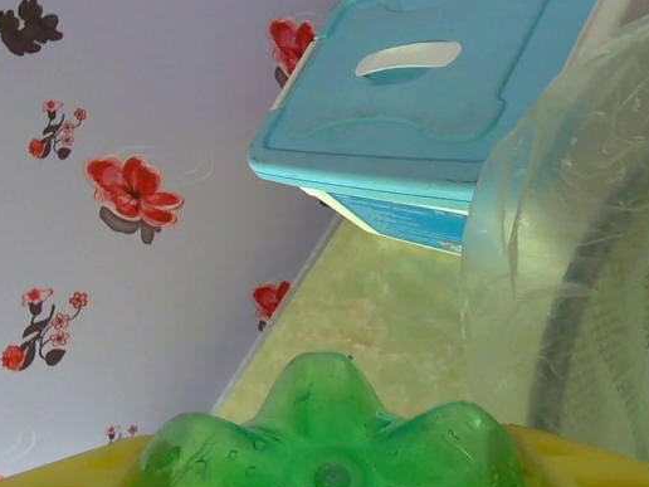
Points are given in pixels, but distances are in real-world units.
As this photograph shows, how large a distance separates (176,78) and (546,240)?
1.713 ft

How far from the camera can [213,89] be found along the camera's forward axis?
592 millimetres

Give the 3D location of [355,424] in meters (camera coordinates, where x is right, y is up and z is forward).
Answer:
(0.005, -0.029, 0.079)

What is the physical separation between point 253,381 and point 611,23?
20.25 inches

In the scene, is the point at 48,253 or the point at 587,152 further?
the point at 48,253

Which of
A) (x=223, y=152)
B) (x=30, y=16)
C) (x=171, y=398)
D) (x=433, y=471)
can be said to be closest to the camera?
(x=433, y=471)

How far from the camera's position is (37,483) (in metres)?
0.07

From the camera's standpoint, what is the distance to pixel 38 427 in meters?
0.58

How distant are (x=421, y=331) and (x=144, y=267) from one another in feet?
1.13

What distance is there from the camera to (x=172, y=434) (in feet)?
0.25

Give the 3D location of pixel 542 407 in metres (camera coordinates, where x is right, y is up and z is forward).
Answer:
(0.056, -0.042, 0.125)

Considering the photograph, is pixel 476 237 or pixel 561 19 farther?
pixel 561 19

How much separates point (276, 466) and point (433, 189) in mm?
268

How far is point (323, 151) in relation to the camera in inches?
16.85

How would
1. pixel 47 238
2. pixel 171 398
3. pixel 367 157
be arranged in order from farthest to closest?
pixel 171 398 > pixel 47 238 > pixel 367 157

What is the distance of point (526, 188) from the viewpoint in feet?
0.47

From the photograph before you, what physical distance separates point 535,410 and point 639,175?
0.07 m

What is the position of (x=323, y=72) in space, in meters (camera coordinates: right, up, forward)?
(-0.001, 0.173, 0.500)

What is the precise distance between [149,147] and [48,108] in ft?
0.35

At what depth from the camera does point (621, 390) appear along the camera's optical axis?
131 mm

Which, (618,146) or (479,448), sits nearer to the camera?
(479,448)

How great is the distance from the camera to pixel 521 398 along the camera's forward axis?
5.04 inches

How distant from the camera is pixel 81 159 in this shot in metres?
0.53
